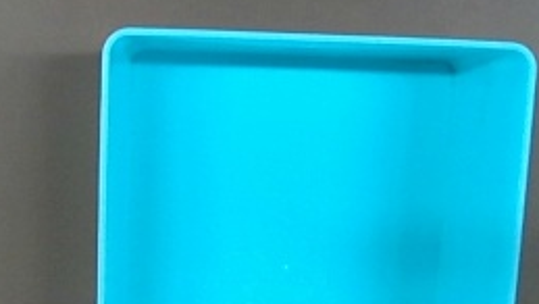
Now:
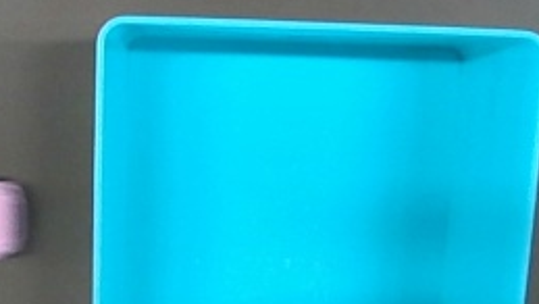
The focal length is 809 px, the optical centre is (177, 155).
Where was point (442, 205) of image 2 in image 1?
[435, 214]
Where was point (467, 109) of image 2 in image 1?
[459, 120]
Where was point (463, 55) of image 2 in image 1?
[454, 67]
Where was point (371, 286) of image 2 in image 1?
[367, 293]
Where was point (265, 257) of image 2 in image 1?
[264, 264]
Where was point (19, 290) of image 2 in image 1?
[25, 296]
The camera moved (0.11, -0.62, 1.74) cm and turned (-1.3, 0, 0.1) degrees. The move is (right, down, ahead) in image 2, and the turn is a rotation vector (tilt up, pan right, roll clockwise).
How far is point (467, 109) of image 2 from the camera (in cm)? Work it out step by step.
Same point in image 1: (459, 120)
Lens distortion: small
Without the rotation = (459, 120) rotated by (1.3, 0, -0.1) degrees = (459, 101)
Disparity in x = 459 - 467 = -8 px, too small to triangulate
Estimated depth ~ 52.1 cm
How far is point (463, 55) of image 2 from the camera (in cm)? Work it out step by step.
Same point in image 1: (454, 67)
Lens distortion: small
Without the rotation = (454, 67) rotated by (1.3, 0, -0.1) degrees = (455, 48)
Disparity in x = 455 - 463 = -8 px, too small to triangulate
Estimated depth ~ 51.4 cm
